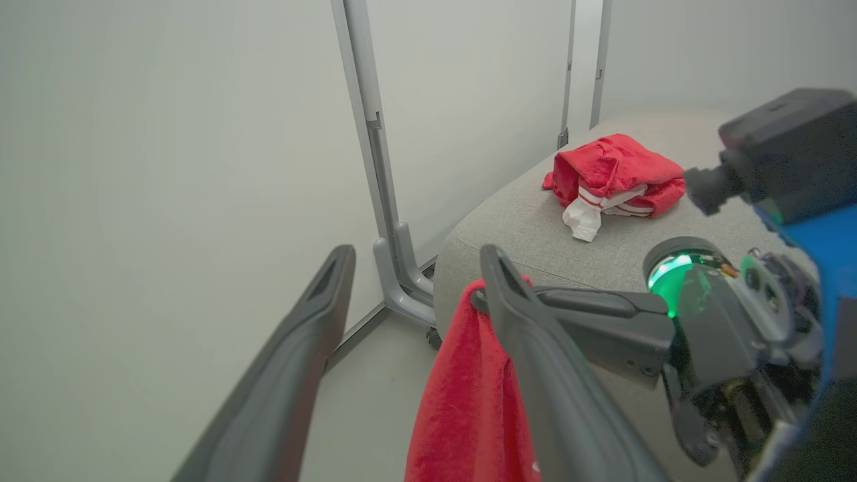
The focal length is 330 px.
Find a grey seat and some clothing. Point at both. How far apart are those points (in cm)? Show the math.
Grey seat: pixel (516, 221), depth ≈ 49.9 cm
Clothing: pixel (611, 178), depth ≈ 38.1 cm
Difference across the image ≈ 9.3 cm
Depth difference = 49.9 - 38.1 = 11.8 cm
Total distance = sqrt(difference across the image^2 + depth difference^2) = sqrt(9.3^2 + 11.8^2) = 15.0 cm
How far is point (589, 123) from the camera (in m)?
1.471
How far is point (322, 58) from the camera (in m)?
0.532
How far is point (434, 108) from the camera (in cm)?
77.8
